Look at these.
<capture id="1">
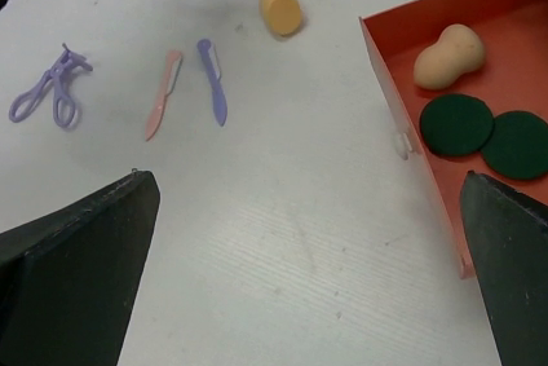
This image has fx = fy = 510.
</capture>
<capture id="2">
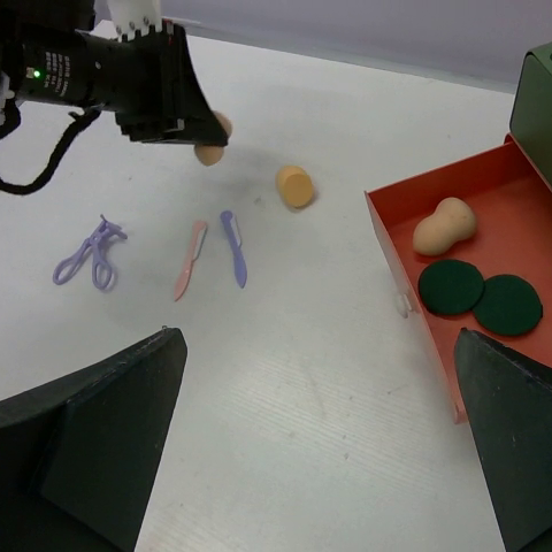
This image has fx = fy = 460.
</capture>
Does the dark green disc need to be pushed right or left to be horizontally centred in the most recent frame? left
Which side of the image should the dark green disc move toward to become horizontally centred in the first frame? left
